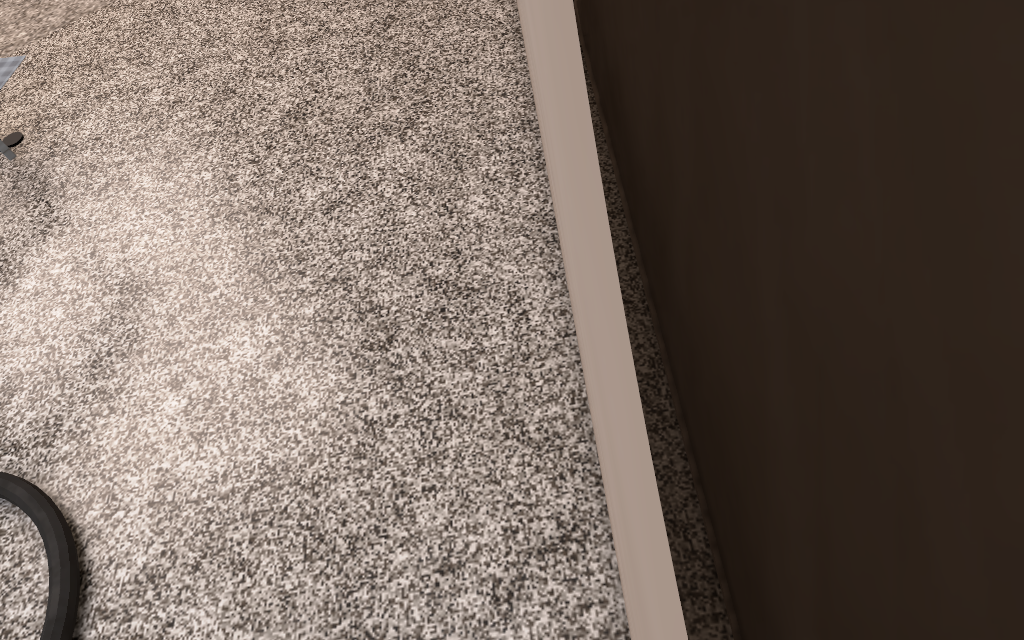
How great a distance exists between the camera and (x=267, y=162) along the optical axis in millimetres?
1841

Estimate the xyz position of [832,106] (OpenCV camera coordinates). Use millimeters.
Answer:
(166, -111, 393)

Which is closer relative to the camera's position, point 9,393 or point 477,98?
point 9,393

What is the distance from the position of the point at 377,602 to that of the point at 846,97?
1.032 m

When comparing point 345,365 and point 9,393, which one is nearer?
point 345,365

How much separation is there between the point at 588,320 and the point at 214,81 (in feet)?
7.473

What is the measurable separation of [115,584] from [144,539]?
0.263 ft

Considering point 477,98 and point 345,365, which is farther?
point 477,98

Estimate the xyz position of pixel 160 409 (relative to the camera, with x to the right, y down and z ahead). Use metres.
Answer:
(-0.675, 0.172, 1.457)

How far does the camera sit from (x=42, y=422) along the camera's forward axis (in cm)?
148.7

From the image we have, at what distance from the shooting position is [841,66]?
0.373 meters

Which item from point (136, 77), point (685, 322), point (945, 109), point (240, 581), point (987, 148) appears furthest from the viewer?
point (136, 77)

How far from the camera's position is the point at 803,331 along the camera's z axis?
51.3 centimetres

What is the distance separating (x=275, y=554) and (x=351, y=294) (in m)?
0.535

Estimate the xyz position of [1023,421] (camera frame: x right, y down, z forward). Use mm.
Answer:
(183, 36, 271)

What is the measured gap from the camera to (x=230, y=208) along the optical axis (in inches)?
69.50

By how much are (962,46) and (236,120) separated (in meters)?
1.953

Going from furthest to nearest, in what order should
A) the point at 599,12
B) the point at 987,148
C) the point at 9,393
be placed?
the point at 9,393, the point at 599,12, the point at 987,148

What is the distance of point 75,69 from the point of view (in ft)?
7.384

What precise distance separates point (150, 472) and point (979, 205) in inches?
55.62

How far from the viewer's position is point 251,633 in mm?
1173

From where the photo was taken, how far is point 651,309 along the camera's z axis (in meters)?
1.398

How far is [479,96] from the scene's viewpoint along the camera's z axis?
1852 millimetres
